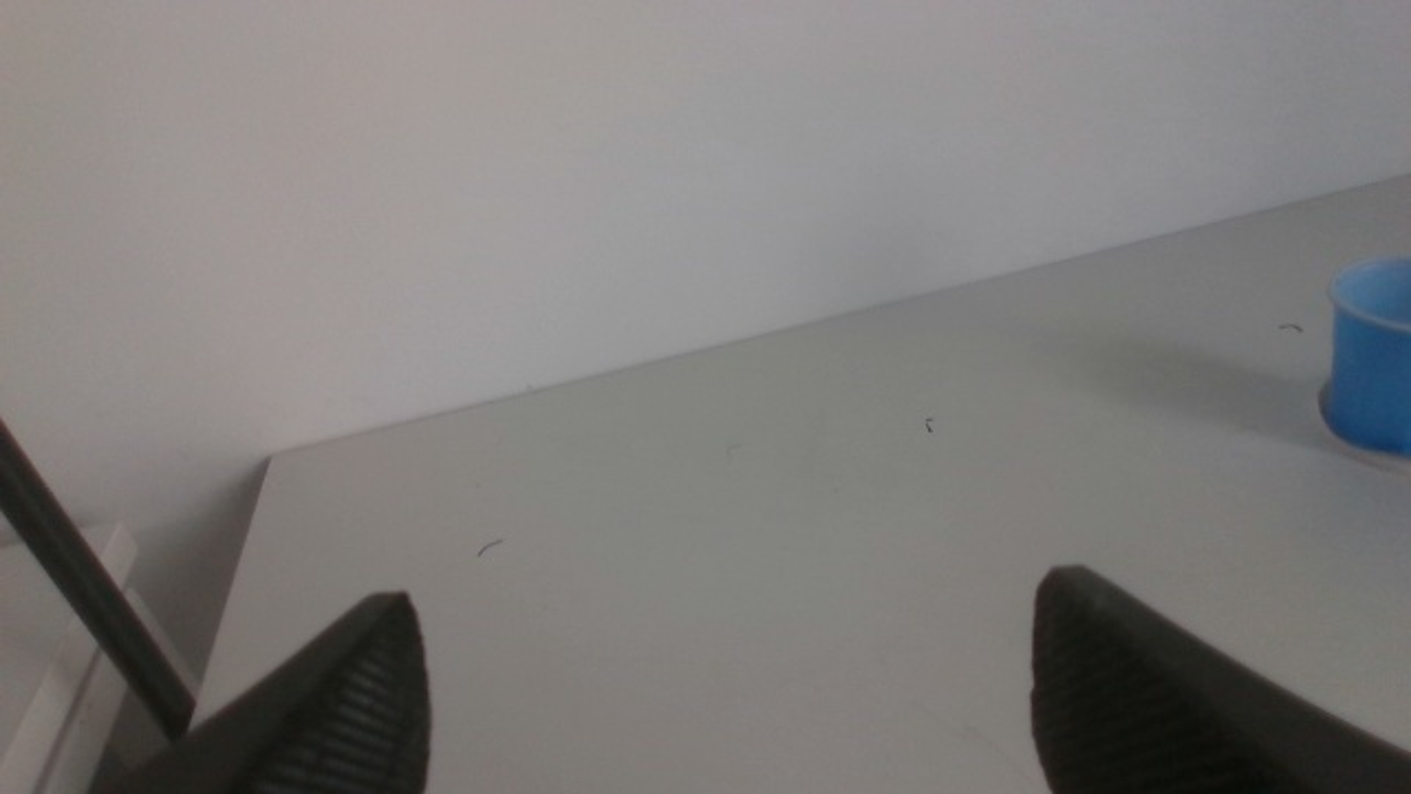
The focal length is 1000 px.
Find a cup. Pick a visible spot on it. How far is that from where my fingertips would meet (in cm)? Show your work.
Where the fingertips would meet: at (738, 657), depth ≈ 11.9 cm
Cup: at (1376, 351), depth ≈ 46.2 cm
Ahead = object depth - fingertip depth = 46.2 - 11.9 = 34.3 cm
Right of the fingertips ≈ 30.6 cm
Down from the fingertips ≈ -5.2 cm
Total distance = √(ahead² + right² + down²) = √(34.3² + 30.6² + (-5.2)²) = 46.3 cm
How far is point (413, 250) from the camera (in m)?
0.621
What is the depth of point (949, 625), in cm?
45.3
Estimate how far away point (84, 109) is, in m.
0.543
